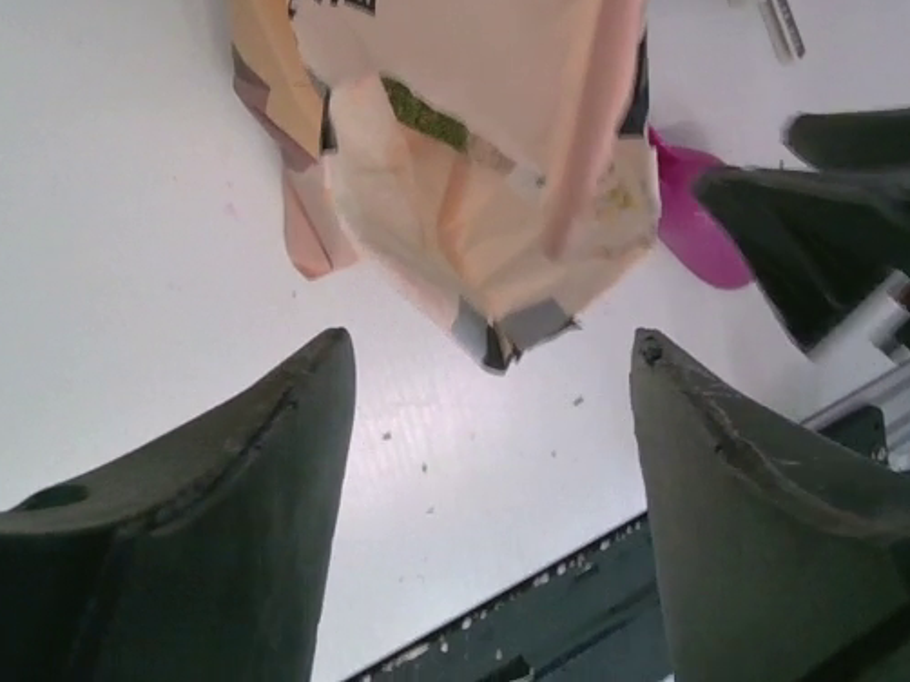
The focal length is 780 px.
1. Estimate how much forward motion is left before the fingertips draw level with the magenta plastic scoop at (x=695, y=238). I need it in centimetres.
Counting only the direction the gripper points, the magenta plastic scoop at (x=695, y=238) is ahead of the jaw tips by 23 cm.
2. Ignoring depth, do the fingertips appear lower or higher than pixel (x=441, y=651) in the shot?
The fingertips are higher in the shot.
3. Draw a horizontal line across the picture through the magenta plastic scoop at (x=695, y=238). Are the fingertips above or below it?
In the picture, the fingertips are below the magenta plastic scoop at (x=695, y=238).
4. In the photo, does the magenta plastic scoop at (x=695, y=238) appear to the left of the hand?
No.
